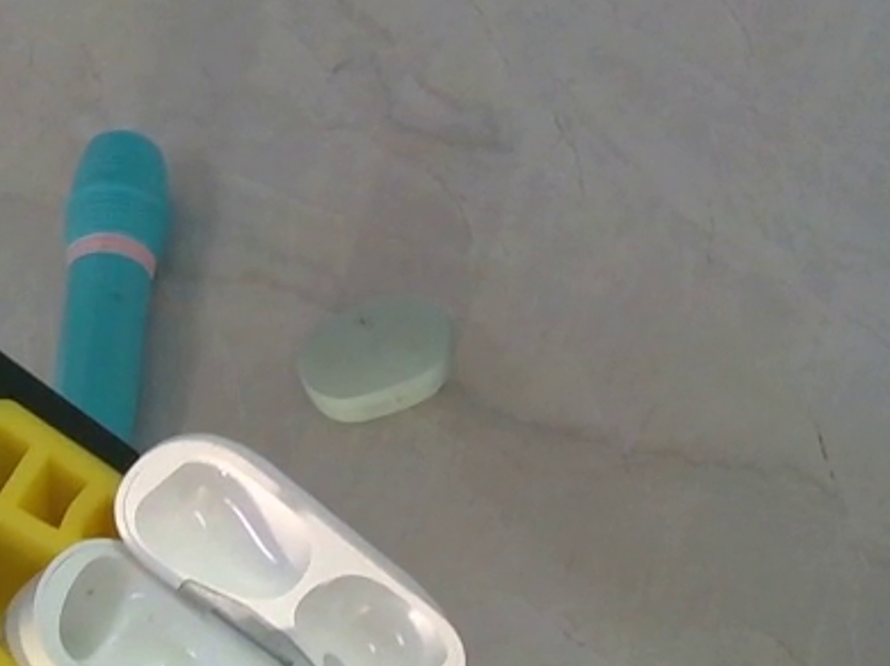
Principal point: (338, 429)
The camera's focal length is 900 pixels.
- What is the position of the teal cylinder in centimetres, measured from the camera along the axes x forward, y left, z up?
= (36.8, 9.4, 6.7)
